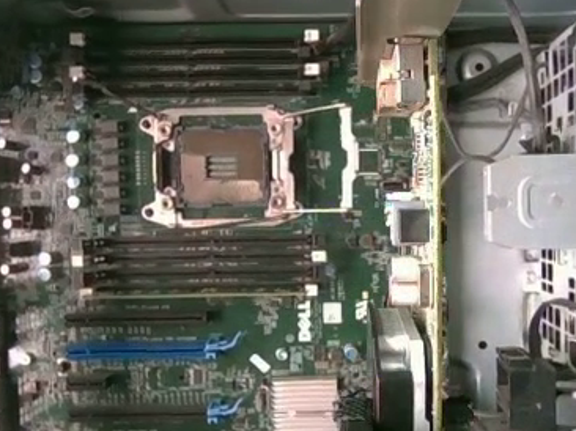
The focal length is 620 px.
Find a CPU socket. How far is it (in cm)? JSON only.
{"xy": [221, 159], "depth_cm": 39.3}
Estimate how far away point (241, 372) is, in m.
0.400
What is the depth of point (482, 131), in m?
0.414
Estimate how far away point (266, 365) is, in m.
0.399
